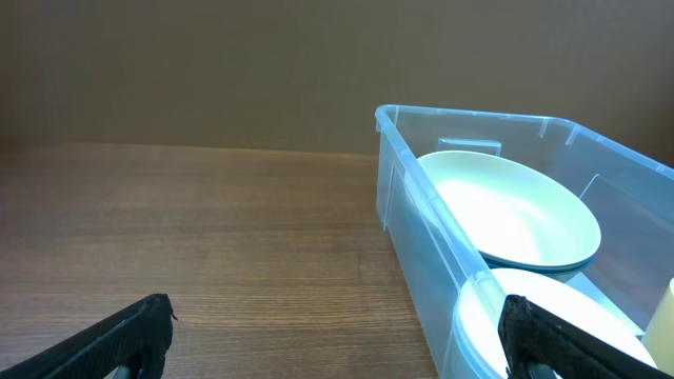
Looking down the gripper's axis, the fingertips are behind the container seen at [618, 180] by 10.8 in.
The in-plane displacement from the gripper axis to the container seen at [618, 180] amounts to 12.4 in to the right and 3.3 in down.
